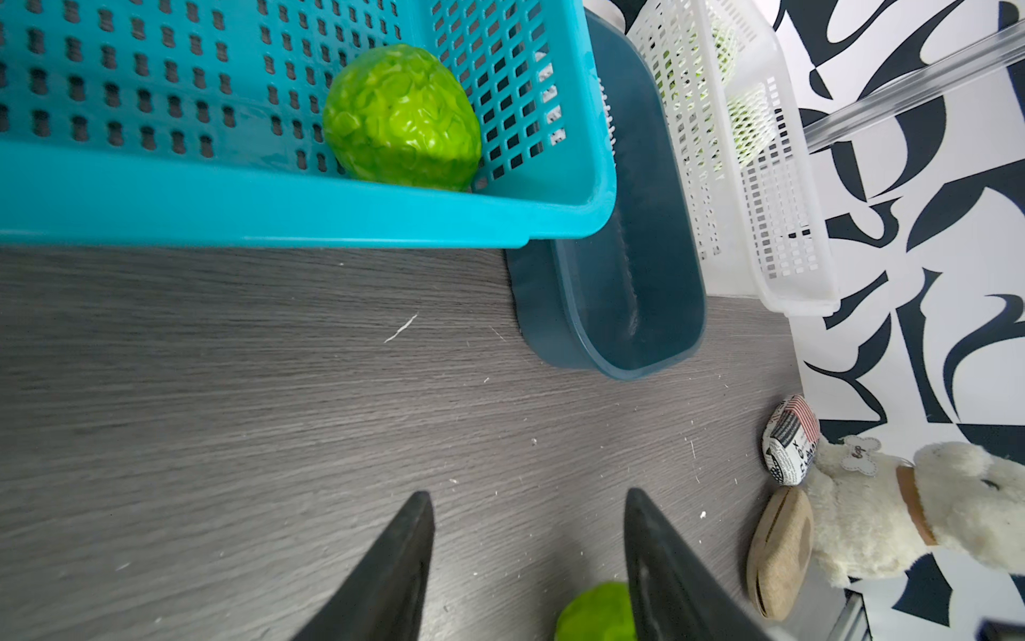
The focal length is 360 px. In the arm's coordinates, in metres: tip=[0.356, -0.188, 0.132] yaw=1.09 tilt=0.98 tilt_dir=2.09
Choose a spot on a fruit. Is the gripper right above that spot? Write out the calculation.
Fruit: at (400, 121)
Where the gripper would land: (381, 472)
Offset right in the picture: about -0.030 m (as if seen from straight overhead; perspective puts the point's pixel right of the landing spot)
Offset up in the picture: about 0.135 m
Picture right, in the arm's axes = (cos(yaw), sin(yaw)) = (cos(1.09), sin(1.09)) = (0.462, 0.887)
Picture up, in the arm's axes = (-sin(yaw), cos(yaw)) = (-0.887, 0.462)
Move = offset right * picture right + offset up * picture up = -0.030 * (0.462, 0.887) + 0.135 * (-0.887, 0.462) = (-0.134, 0.036) m
Goal = tip + move = (0.356, -0.188) + (-0.134, 0.036) = (0.222, -0.152) m
Distance to move = sqrt((-0.134)^2 + 0.036^2) = 0.139 m
Lined up (within 0.02 m)? 0.139 >= 0.02, so no
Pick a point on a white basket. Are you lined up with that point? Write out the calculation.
White basket: at (756, 263)
Where the gripper would land: (381, 472)
Offset right in the picture: about 0.228 m
Offset up in the picture: about 0.130 m
Picture right, in the arm's axes = (cos(yaw), sin(yaw)) = (cos(1.09), sin(1.09)) = (0.462, 0.887)
Picture up, in the arm's axes = (-sin(yaw), cos(yaw)) = (-0.887, 0.462)
Move = offset right * picture right + offset up * picture up = 0.228 * (0.462, 0.887) + 0.130 * (-0.887, 0.462) = (-0.010, 0.262) m
Goal = tip + move = (0.356, -0.188) + (-0.010, 0.262) = (0.346, 0.074) m
Distance to move = sqrt((-0.010)^2 + 0.262^2) = 0.262 m
Lined up (within 0.02 m)? 0.262 >= 0.02, so no
